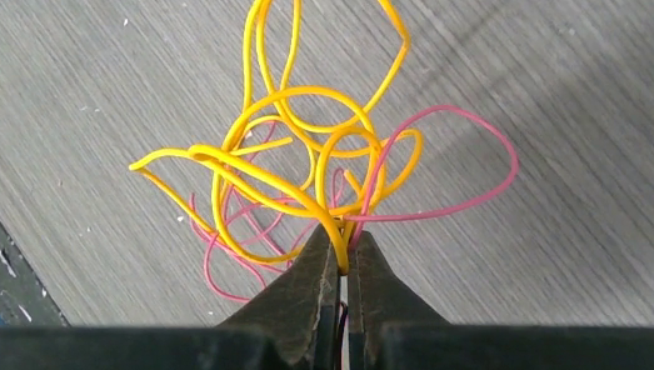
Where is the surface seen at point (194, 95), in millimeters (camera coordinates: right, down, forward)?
(-59, -40, 243)

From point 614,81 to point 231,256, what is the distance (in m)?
0.18

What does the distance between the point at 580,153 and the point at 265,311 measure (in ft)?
0.42

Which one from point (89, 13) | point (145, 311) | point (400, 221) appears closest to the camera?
point (400, 221)

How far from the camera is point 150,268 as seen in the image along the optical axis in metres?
0.29

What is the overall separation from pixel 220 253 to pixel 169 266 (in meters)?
0.04

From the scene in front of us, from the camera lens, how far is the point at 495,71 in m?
0.18

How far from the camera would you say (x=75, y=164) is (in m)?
0.29

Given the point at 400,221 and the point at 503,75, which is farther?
the point at 400,221

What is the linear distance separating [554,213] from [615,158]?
0.088 ft

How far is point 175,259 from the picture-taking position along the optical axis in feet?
0.91

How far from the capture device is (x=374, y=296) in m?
0.09

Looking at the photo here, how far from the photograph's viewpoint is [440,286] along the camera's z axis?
209 mm

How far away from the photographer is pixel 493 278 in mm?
197

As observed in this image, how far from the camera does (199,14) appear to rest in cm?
23.1

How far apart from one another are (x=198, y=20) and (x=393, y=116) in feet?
0.32

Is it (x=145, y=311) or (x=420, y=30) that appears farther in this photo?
(x=145, y=311)

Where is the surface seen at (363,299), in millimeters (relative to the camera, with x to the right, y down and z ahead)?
(6, 19, 92)

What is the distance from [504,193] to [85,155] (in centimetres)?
21.4

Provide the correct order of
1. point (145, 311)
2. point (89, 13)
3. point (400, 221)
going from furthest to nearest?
point (145, 311) → point (89, 13) → point (400, 221)

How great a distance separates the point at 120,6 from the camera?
0.822 ft

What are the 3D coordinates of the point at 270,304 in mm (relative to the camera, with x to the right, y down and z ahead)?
(-9, 20, 90)
